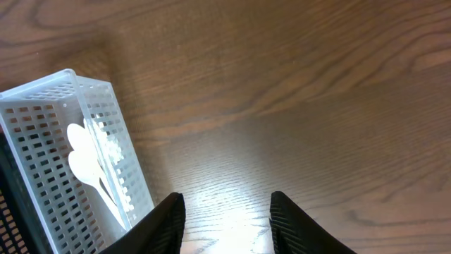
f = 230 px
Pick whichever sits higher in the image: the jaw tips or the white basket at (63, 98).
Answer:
The white basket at (63, 98)
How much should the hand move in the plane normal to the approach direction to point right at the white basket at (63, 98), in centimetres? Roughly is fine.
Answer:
Left 26 cm, down 4 cm
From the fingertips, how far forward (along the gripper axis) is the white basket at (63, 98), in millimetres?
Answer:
275 mm
